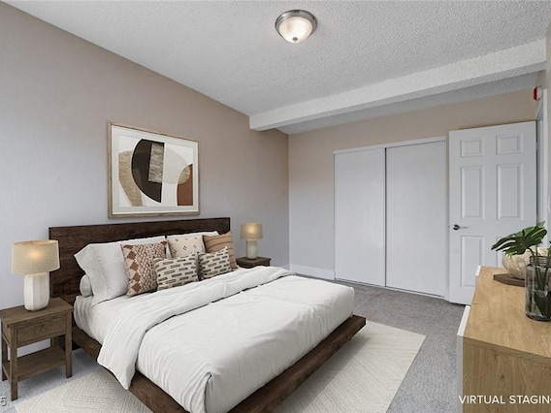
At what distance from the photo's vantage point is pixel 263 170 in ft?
15.6

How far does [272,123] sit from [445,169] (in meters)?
2.38

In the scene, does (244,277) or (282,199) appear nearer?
(244,277)

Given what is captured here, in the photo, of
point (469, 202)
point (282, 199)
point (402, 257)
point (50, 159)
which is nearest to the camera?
point (50, 159)

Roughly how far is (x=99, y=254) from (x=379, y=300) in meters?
3.31

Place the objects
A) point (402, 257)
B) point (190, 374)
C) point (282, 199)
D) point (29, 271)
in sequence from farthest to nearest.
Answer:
point (282, 199)
point (402, 257)
point (29, 271)
point (190, 374)

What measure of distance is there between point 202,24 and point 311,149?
10.1ft

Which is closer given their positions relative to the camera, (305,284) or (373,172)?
(305,284)

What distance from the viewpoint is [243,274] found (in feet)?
9.10

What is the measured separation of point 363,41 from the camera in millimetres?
2518

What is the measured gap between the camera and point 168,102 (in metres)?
3.32

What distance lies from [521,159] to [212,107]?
3638mm

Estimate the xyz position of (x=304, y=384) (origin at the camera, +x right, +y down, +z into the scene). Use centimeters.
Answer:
(20, 124, 208)

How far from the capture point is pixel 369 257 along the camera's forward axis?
4.58 meters

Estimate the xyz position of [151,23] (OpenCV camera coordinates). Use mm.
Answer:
(-989, -1459, 2313)

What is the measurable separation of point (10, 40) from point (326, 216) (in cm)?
428

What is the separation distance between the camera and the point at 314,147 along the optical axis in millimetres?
5088

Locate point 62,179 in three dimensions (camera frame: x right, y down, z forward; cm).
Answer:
(-186, -23, 250)

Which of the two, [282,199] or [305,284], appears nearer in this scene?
[305,284]

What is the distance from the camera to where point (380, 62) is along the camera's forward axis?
285cm

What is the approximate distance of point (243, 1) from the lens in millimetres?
2071

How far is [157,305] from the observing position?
197cm

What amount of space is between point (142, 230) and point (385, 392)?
2.55 m
